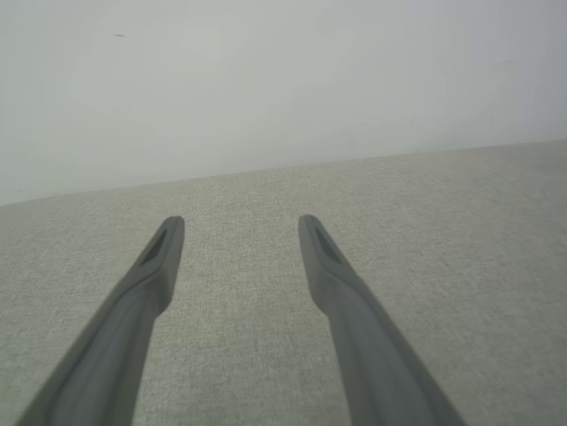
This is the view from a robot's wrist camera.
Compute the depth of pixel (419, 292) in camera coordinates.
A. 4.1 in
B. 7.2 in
B.
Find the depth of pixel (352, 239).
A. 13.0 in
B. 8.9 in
B.
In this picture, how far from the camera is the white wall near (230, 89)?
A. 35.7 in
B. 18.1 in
B.
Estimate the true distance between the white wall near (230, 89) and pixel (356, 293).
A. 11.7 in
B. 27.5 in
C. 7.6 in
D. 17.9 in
D.
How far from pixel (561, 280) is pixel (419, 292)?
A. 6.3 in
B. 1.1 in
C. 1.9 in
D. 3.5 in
D.
